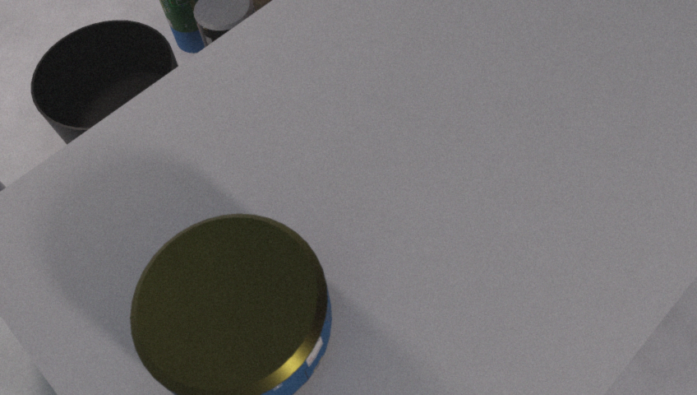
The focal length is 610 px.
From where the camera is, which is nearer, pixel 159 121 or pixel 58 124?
pixel 159 121

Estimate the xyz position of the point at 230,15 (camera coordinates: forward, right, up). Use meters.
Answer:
(0.739, -0.143, 0.221)

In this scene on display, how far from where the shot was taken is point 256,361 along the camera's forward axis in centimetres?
24.4

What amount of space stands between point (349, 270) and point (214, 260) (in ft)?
0.22

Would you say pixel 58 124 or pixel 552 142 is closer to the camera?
pixel 552 142

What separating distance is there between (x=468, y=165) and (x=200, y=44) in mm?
620

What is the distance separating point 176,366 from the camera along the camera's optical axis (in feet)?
0.80

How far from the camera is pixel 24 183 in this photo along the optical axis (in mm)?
334

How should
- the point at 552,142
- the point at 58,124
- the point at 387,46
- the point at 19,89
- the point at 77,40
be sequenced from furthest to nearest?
the point at 19,89
the point at 77,40
the point at 58,124
the point at 387,46
the point at 552,142

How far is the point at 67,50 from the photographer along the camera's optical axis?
766 millimetres

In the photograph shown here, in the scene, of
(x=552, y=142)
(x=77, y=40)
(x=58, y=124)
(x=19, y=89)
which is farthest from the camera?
(x=19, y=89)

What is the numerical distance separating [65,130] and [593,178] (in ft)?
1.93

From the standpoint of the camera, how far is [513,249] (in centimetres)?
30.1

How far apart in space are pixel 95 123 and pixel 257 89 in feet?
1.72

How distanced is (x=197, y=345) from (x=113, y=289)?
0.252ft

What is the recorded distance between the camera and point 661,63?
0.35m

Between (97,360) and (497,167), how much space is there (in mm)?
221

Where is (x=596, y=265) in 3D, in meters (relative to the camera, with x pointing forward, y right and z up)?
(0.295, 0.120, -0.033)

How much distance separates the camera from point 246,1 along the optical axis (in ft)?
2.46

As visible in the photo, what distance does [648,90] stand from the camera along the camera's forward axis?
34.6 centimetres

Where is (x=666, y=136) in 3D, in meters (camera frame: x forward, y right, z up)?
(0.330, 0.173, 0.033)

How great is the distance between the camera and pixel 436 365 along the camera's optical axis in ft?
0.90
